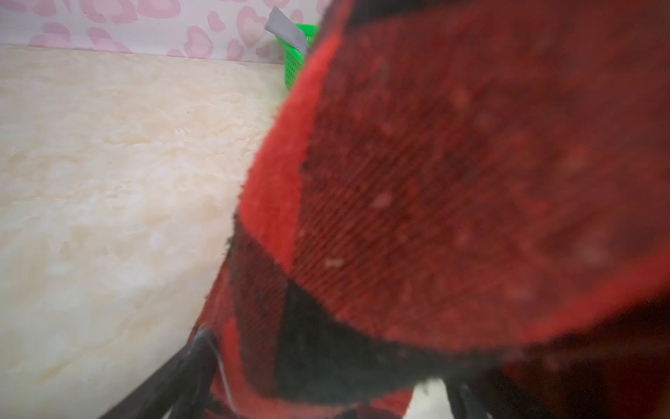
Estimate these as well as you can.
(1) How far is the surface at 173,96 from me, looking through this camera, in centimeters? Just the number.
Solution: 40.2
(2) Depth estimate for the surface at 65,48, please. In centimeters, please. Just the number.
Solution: 40.9
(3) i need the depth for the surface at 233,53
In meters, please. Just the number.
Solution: 0.554
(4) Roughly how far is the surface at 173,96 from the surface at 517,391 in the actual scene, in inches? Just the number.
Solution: 20.2
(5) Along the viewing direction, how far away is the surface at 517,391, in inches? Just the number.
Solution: 2.4
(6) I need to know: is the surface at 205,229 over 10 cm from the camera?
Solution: Yes.
